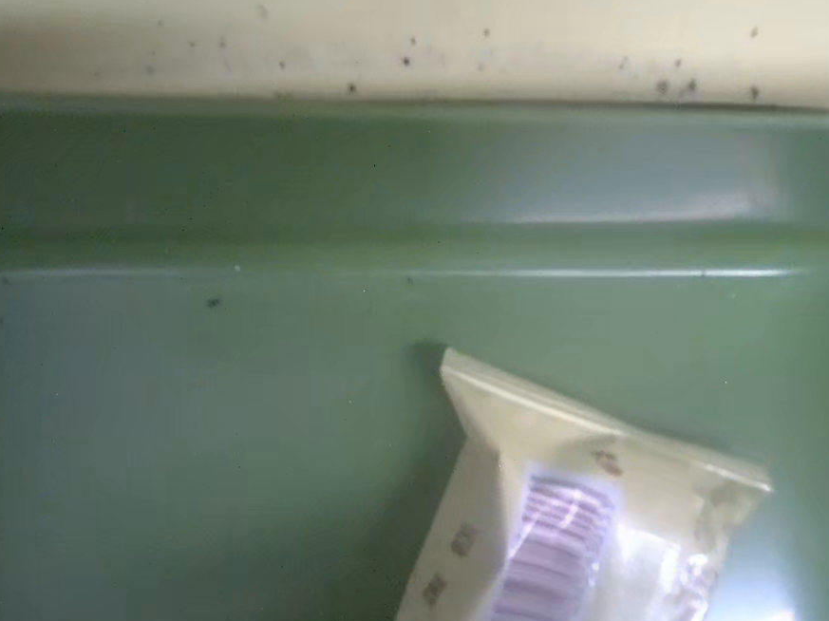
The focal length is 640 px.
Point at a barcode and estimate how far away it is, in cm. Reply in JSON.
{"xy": [563, 528], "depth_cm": 9.8}
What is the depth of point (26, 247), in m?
0.098
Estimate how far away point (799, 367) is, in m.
0.113
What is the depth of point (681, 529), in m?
0.100
